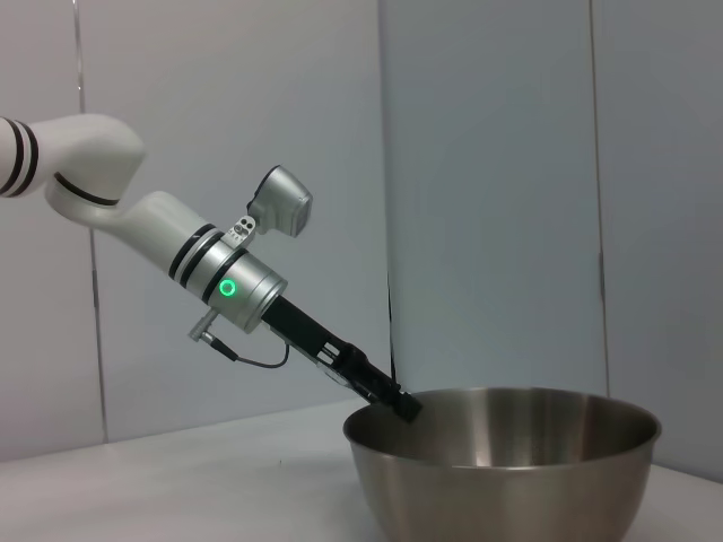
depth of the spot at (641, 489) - 42.1 centimeters.
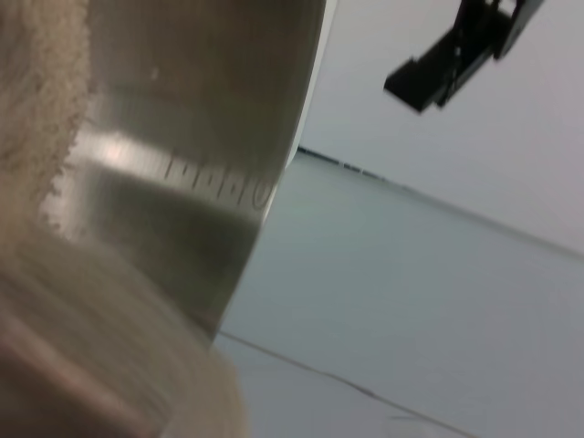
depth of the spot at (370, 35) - 75.3 centimeters.
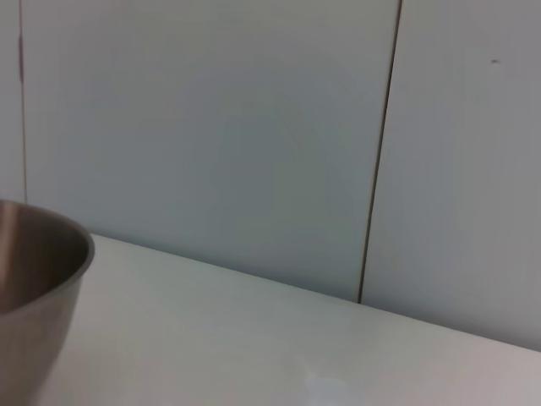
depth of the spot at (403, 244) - 43.4 centimeters.
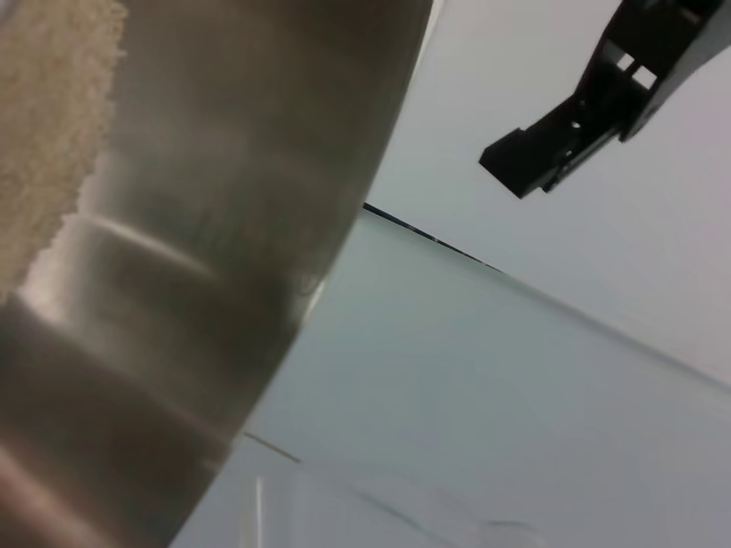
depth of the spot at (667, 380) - 78.0 centimeters.
